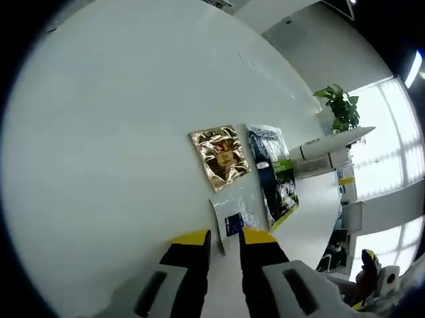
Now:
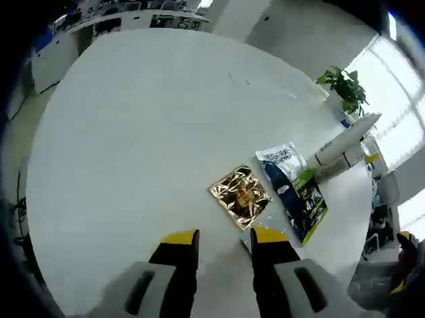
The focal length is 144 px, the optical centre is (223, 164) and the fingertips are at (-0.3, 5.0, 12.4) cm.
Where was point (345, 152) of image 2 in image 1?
[330, 152]
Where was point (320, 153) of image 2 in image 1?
[306, 146]
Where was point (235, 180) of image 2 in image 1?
[219, 136]
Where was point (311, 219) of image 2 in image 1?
[282, 208]
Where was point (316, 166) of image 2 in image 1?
[297, 159]
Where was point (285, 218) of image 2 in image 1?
[259, 196]
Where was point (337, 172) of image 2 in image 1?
[316, 172]
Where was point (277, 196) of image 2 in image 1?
[256, 169]
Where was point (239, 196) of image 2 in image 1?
[218, 152]
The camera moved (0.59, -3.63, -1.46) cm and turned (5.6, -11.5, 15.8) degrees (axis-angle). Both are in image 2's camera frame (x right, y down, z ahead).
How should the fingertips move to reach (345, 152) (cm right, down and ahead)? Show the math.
Match in image 1: (330, 152)
Lens distortion: too large to triangulate
Depth ≈ 17.0 cm
Right of the camera ≈ 19.8 cm
Down from the camera ≈ -1.9 cm
Offset = (right, down, depth) − fingertips = (19.8, -1.9, 17.0) − (-0.3, 5.0, 12.4) = (20.1, -6.9, 4.6) cm
Between the fingers? no
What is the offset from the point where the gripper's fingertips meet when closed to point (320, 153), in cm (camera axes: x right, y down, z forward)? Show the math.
Match in image 1: (306, 146)
Lens distortion: too large to triangulate
Depth ≈ 20.6 cm
Right of the camera ≈ 16.8 cm
Down from the camera ≈ -1.8 cm
Offset = (right, down, depth) − fingertips = (16.8, -1.8, 20.6) − (-0.3, 5.0, 12.4) = (17.1, -6.8, 8.2) cm
Between the fingers? no
